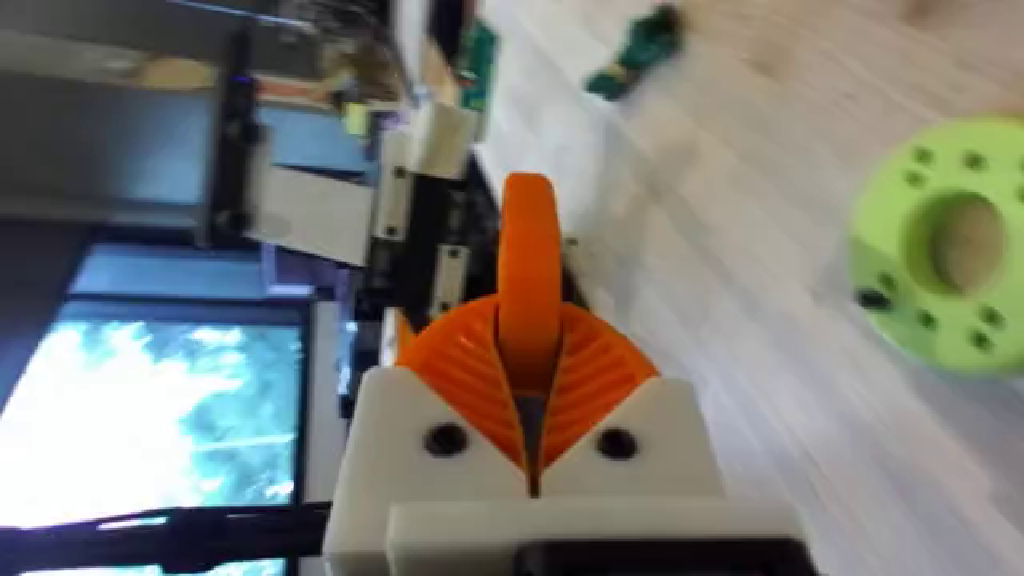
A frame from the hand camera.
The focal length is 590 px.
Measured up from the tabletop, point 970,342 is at 0.7 inches.
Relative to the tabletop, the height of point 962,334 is 0.7 inches.
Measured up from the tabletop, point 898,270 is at 0.7 inches.
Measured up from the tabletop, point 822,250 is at 0.0 inches.
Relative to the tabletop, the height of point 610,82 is 0.7 inches.
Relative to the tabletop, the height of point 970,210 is 0.0 inches.
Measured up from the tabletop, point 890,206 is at 0.7 inches.
